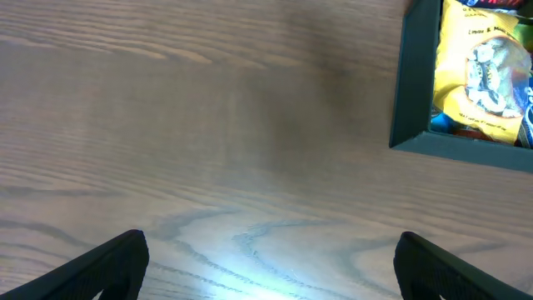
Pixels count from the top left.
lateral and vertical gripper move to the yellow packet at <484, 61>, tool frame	right 21.2 cm and up 3.5 cm
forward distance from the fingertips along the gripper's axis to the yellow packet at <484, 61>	20.4 cm
